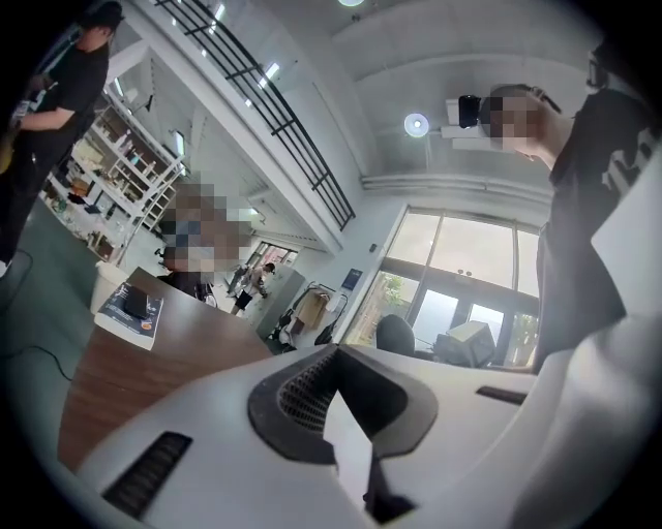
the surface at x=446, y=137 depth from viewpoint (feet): 7.5
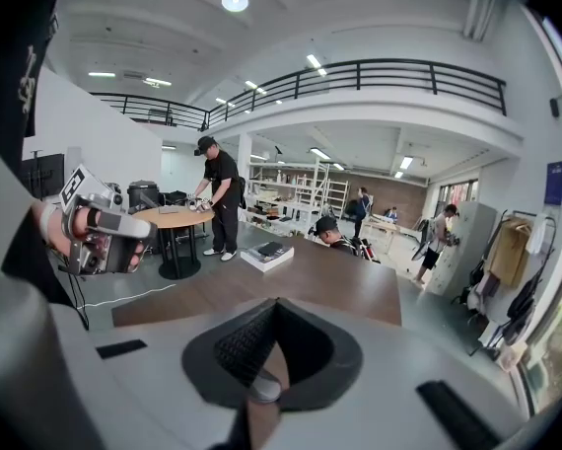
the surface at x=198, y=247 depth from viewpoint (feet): 7.5
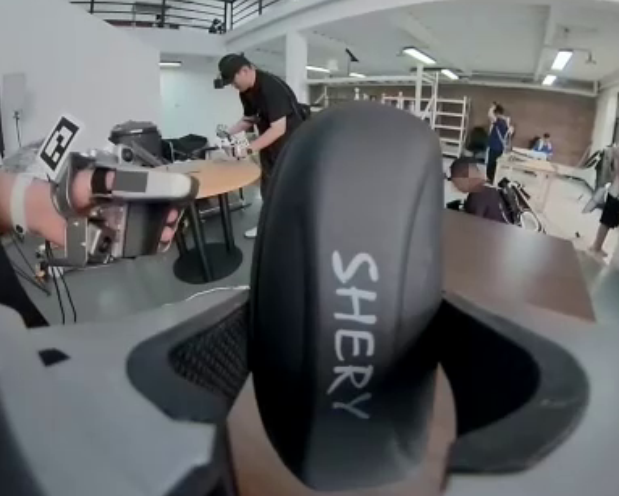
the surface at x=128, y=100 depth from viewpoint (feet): 8.1
